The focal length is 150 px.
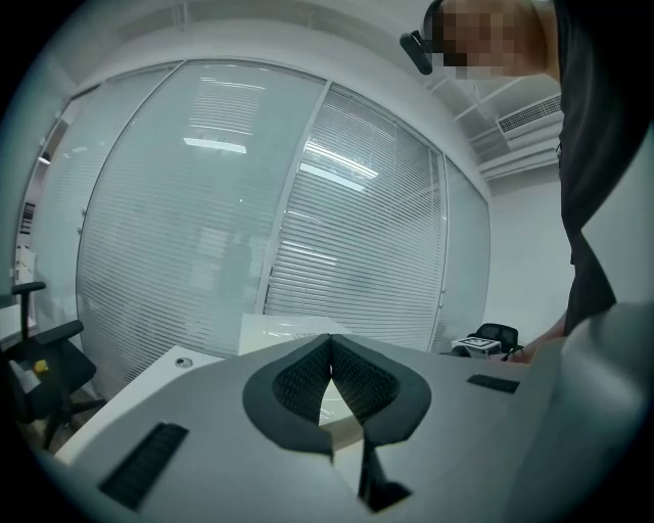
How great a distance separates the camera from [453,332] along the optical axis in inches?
37.20

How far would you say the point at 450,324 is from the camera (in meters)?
0.921

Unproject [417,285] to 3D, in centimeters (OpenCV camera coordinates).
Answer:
(51.5, 13.7, 80.5)

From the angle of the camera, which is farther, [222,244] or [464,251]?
[464,251]

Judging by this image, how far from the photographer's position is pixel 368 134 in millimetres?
733

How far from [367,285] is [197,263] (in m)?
0.698

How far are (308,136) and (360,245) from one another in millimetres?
578

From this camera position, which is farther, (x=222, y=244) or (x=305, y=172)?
(x=305, y=172)

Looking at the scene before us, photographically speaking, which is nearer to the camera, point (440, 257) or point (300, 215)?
point (300, 215)

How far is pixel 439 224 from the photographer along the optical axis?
903 mm

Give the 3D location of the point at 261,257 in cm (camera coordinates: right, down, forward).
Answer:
(-24.5, -1.4, 54.2)

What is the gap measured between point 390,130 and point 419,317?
1.217 metres

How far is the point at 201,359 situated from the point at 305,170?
2.816ft

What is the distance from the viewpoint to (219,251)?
0.489 m

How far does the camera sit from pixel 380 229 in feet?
2.382

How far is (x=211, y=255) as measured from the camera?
1.568 feet

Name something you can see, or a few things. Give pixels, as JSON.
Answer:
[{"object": "pale sheet", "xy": [334, 406]}]

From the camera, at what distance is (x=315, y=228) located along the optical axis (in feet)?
2.030
